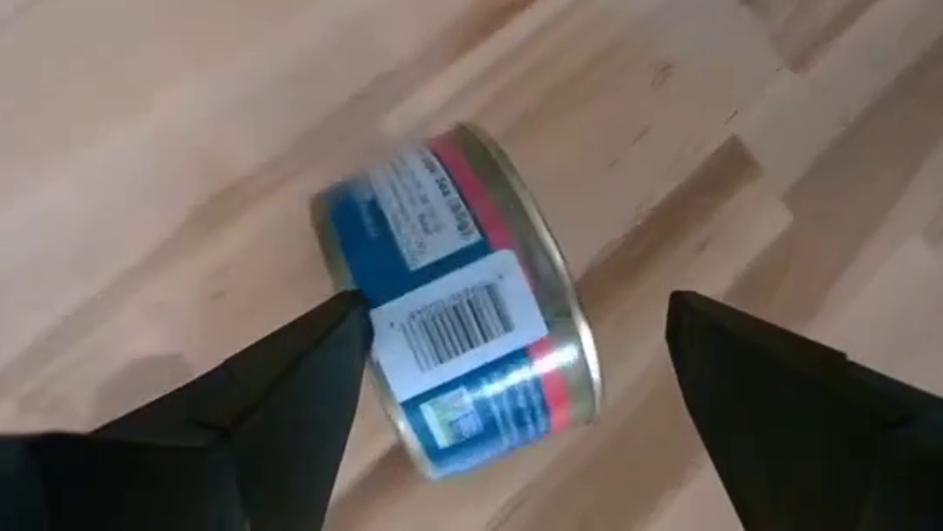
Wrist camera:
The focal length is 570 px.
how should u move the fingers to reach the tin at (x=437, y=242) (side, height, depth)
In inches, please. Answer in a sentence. The gripper-frame move from the fingertips to the tin at (x=437, y=242) is 0.7 in left, 0.4 in up and 0.5 in forward.
